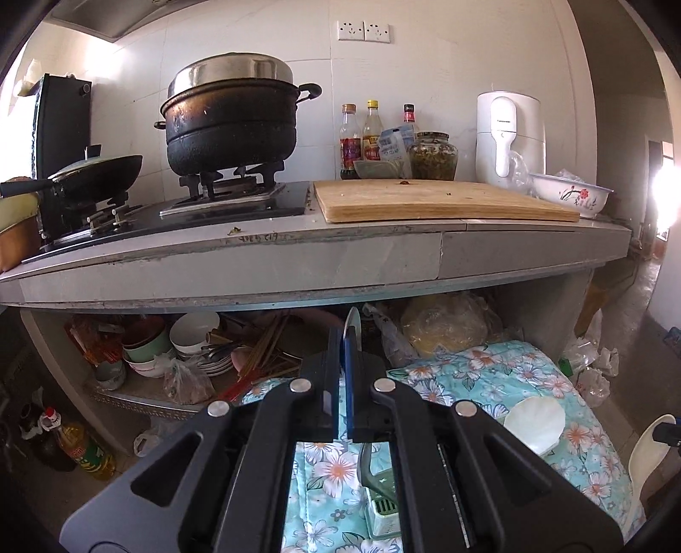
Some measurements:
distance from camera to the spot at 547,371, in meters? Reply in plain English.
The z-distance from the camera to the spot at 547,371 is 0.369 meters.
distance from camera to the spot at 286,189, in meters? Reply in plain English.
The z-distance from the camera to the spot at 286,189 is 0.522 meters.
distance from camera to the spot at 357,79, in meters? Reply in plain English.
The z-distance from the camera to the spot at 357,79 is 0.656 meters.
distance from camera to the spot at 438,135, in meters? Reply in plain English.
The z-distance from the camera to the spot at 438,135 is 0.558 meters.
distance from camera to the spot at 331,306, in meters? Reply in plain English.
The z-distance from the camera to the spot at 331,306 is 0.742 meters.
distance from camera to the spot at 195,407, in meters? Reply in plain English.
The z-distance from the camera to the spot at 195,407 is 0.483 meters.
